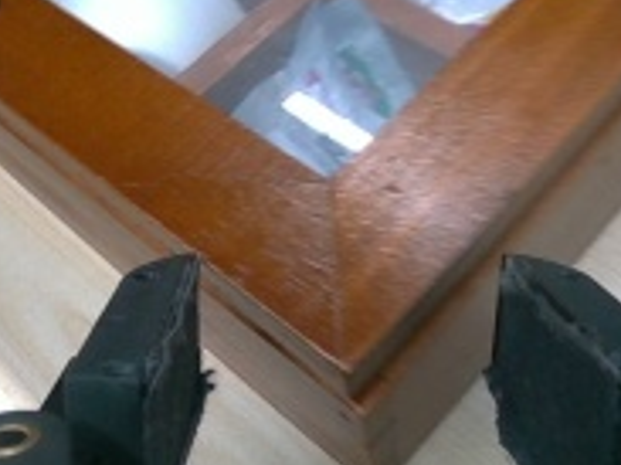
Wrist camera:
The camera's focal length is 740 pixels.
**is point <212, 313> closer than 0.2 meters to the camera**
yep

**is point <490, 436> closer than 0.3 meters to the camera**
yep

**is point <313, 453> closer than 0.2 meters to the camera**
yep

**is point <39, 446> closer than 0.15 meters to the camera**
yep

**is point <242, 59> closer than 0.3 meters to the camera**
yep

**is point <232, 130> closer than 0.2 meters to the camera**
yep

